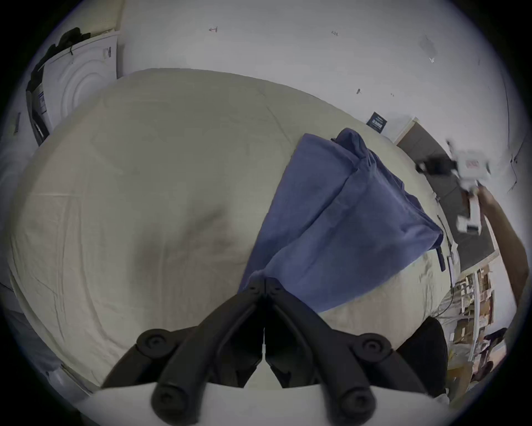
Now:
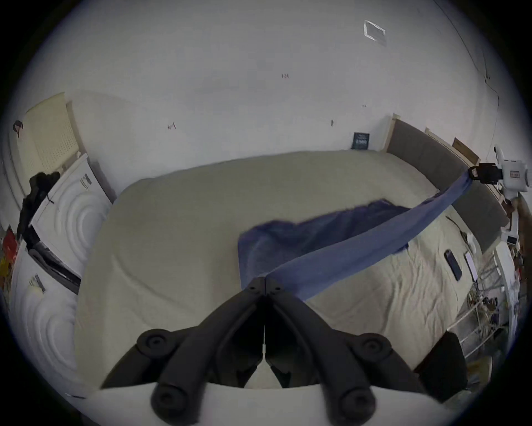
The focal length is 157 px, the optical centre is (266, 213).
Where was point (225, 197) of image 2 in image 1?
[240, 86]
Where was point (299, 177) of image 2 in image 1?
[315, 106]
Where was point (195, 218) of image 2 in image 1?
[204, 87]
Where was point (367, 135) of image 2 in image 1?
[385, 121]
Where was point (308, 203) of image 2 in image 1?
[319, 119]
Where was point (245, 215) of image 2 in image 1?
[256, 98]
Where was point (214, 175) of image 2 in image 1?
[233, 77]
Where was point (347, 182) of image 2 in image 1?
[357, 131]
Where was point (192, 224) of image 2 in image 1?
[198, 88]
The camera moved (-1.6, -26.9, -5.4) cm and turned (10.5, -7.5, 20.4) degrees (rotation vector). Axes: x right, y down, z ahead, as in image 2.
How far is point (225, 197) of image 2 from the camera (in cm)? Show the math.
Same point in image 1: (240, 86)
Lens distortion: too large to triangulate
Depth ~ 60.7 cm
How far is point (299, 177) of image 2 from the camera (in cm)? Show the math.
Same point in image 1: (315, 106)
Lens distortion: too large to triangulate
Depth ~ 70.0 cm
